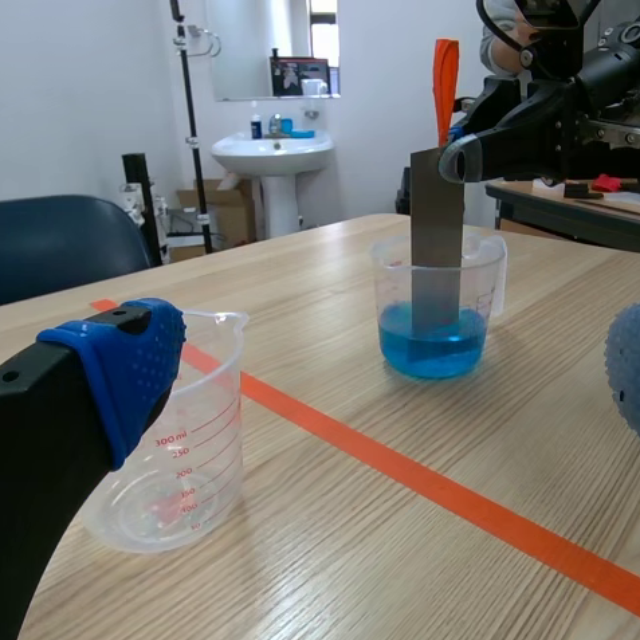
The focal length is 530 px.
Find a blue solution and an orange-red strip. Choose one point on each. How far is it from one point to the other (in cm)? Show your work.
Blue solution: at (450, 352), depth ~ 36.1 cm
Orange-red strip: at (625, 589), depth ~ 21.1 cm
Offset in the image plane ~ 10.0 cm
Depth offset = 36.1 - 21.1 = 15.0 cm
Straight-line distance = sqrt(offset in the image plane**2 + depth offset**2) = sqrt(10.0**2 + 15.0**2) = 18.0 cm
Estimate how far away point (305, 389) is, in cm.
36.5
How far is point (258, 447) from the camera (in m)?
0.30
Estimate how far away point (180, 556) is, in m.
0.23
